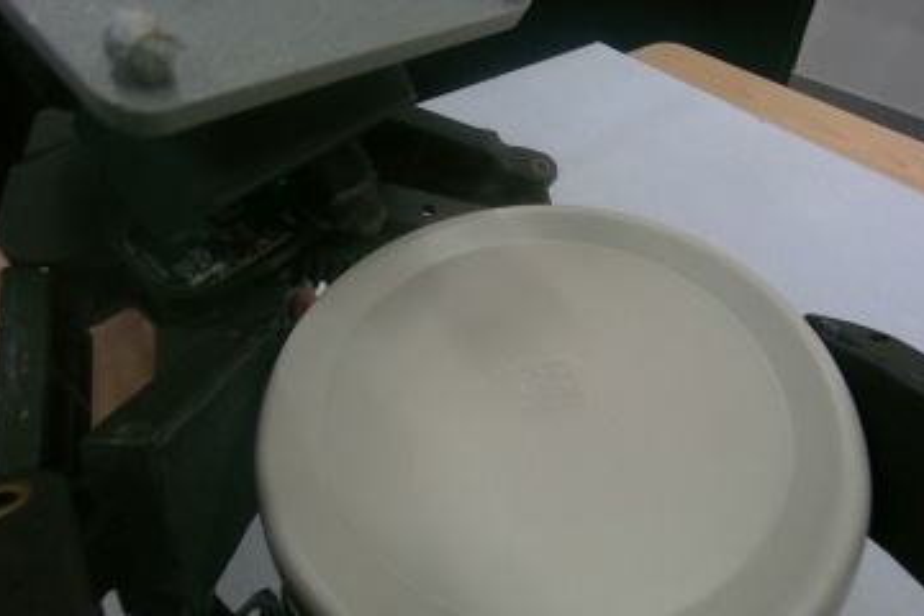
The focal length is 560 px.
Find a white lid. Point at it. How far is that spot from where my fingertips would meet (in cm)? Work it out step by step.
Where the fingertips would meet: at (533, 340), depth ≈ 11.2 cm
White lid: at (563, 442), depth ≈ 7.0 cm
Forward = object depth − fingertip depth = 7.0 − 11.2 = -4.2 cm
Right of the fingertips ≈ 0.0 cm
Down from the fingertips ≈ 1.0 cm
Total distance = √(forward² + right² + down²) = √((-4.2)² + 0.0² + 1.0²) = 4.3 cm
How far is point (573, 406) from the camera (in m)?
0.073
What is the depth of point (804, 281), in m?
0.316
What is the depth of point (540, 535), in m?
0.062
